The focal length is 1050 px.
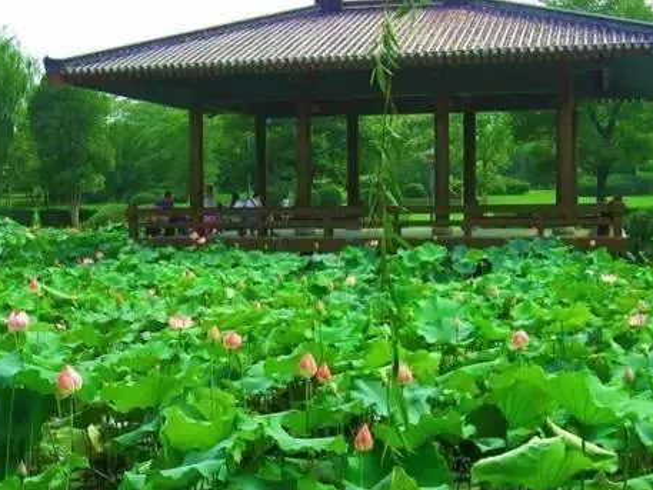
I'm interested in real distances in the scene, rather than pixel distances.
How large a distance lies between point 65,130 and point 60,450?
32.7 metres

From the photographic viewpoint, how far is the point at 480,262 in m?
9.62

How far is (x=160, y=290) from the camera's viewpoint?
6.47 m

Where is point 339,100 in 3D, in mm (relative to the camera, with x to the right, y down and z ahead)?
(189, -2126, 15429)

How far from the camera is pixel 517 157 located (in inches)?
1881

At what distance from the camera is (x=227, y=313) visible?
4.41 metres

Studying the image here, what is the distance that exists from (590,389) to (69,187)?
112 ft

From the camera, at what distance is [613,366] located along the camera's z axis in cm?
312

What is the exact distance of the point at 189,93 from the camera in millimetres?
15599

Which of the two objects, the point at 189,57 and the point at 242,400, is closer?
the point at 242,400

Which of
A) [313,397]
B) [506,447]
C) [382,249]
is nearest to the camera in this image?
[382,249]

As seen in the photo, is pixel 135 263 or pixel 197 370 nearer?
pixel 197 370

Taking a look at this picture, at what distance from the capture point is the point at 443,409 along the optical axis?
104 inches

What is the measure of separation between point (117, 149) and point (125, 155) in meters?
0.61

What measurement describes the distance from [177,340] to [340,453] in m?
1.79

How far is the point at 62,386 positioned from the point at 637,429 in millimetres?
1240

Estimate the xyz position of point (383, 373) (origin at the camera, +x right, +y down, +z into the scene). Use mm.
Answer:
(151, 341, 2784)

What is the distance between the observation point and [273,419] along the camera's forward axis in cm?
224

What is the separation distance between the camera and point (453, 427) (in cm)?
218

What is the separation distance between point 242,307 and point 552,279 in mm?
2357

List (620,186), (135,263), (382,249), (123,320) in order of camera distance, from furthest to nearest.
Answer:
(620,186)
(135,263)
(123,320)
(382,249)

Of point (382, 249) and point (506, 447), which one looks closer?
point (382, 249)

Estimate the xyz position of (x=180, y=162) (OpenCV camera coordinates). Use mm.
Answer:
(-4881, -2776, 35077)
